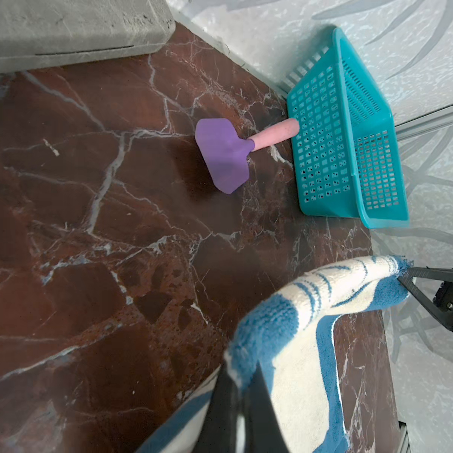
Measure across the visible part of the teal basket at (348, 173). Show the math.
Actual size ≈ 22.6 cm
Edge pixels: (330, 44), (355, 217)
Size in the image = sqrt((355 - 330)^2 + (217 - 44)^2) = 175 px
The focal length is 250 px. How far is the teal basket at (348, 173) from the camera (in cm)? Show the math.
Depth = focal length * actual size / size in the image = 250 * 22.6 / 175 = 32.3 cm
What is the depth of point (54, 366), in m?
0.16
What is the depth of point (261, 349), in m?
0.09
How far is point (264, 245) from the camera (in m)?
0.33
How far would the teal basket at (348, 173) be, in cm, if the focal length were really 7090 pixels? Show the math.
Depth = focal length * actual size / size in the image = 7090 * 22.6 / 175 = 915.6 cm
